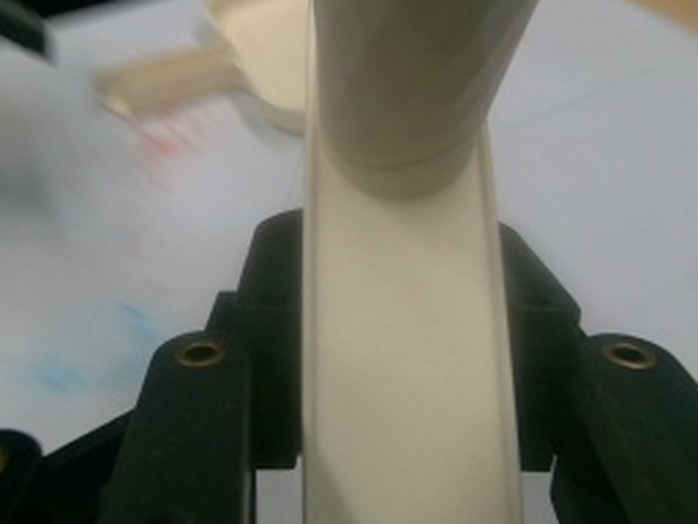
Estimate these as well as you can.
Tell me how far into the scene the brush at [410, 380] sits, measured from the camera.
7.6 cm.

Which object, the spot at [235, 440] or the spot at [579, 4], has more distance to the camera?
the spot at [579, 4]

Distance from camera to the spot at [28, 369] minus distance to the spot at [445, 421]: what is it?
It's 16.5 cm farther away.

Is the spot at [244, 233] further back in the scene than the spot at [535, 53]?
no

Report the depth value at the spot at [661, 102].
That's 32.9 cm.

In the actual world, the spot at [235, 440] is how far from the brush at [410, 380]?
About 2.6 cm, straight-line.

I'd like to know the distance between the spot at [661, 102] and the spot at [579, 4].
Just about 11.5 cm.

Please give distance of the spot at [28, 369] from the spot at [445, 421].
I get 22.0 cm.

